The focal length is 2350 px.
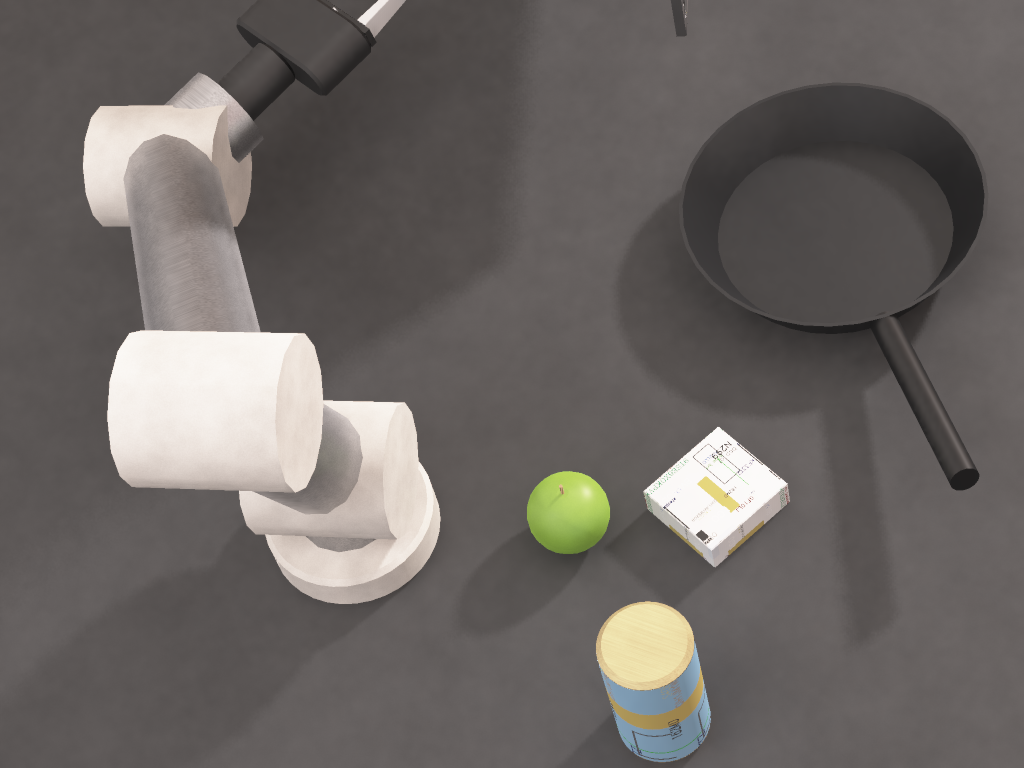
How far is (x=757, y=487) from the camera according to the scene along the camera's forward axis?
1.724 meters

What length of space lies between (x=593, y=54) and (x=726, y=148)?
7.28 inches

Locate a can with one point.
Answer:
(654, 681)

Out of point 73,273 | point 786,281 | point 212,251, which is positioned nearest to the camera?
point 212,251

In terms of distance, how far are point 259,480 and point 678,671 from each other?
1.029 ft

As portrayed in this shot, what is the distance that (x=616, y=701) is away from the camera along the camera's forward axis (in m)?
1.585

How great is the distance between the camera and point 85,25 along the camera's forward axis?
214.3 centimetres

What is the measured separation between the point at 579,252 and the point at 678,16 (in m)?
0.208

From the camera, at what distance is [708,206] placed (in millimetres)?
1886

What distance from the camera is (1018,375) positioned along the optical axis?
69.76 inches

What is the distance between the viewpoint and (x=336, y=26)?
6.254 ft

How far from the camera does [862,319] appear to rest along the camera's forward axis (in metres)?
1.769

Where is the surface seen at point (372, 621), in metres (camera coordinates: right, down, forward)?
(-0.104, 0.177, 1.747)

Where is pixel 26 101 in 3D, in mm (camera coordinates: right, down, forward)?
(-434, -253, 2102)

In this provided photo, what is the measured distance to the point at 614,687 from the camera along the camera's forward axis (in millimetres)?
1564

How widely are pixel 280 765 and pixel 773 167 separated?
63.0 cm

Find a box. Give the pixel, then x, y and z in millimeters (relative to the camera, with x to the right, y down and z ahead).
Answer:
(716,496), at (150, 83, 1726)

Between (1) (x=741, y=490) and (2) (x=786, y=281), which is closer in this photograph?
(1) (x=741, y=490)
